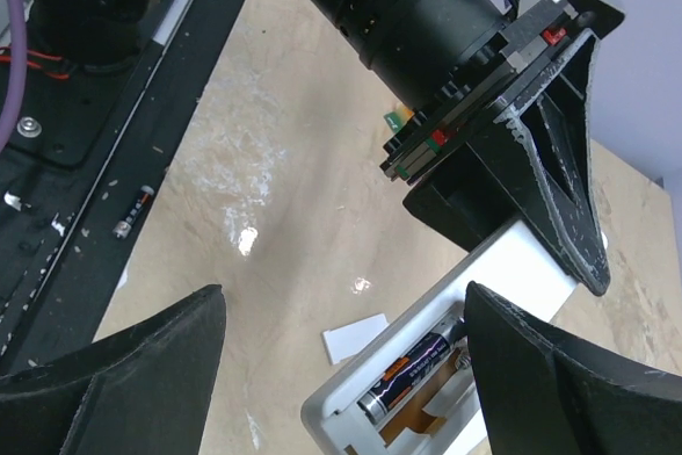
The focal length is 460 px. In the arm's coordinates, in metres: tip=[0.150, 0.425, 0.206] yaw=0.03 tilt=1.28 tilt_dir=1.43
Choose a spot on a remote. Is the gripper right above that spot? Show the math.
Remote: pixel (413, 424)
Where the gripper would land: (206, 353)
Offset right in the picture ≈ 0.018 m
Offset up in the picture ≈ -0.040 m
Picture right, in the arm's axes = (cos(yaw), sin(yaw)) = (cos(0.03), sin(0.03)) = (1.000, 0.030)
Picture up, in the arm's axes = (-sin(yaw), cos(yaw)) = (-0.030, 1.000)
Move = offset right × picture right + offset up × picture up = 0.018 × (1.000, 0.030) + (-0.040) × (-0.030, 1.000) = (0.019, -0.039) m
New position = tip + move = (0.150, 0.425) + (0.019, -0.039) = (0.169, 0.386) m
Distance to move = √(0.019² + (-0.039)²) = 0.043 m
Lined up (within 0.02 m)? 0.043 ≥ 0.02, so no
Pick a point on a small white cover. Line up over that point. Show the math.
Small white cover: pixel (355, 338)
Where the gripper would land: (206, 353)
Offset right in the picture ≈ 0.118 m
Offset up in the picture ≈ 0.018 m
Picture right, in the arm's axes = (cos(yaw), sin(yaw)) = (cos(0.03), sin(0.03)) = (1.000, 0.030)
Picture up, in the arm's axes = (-sin(yaw), cos(yaw)) = (-0.030, 1.000)
Move = offset right × picture right + offset up × picture up = 0.118 × (1.000, 0.030) + 0.018 × (-0.030, 1.000) = (0.117, 0.022) m
New position = tip + move = (0.150, 0.425) + (0.117, 0.022) = (0.267, 0.447) m
Distance to move = √(0.117² + 0.022²) = 0.119 m
Lined up to begin with (within 0.02 m)? 0.119 ≥ 0.02, so no
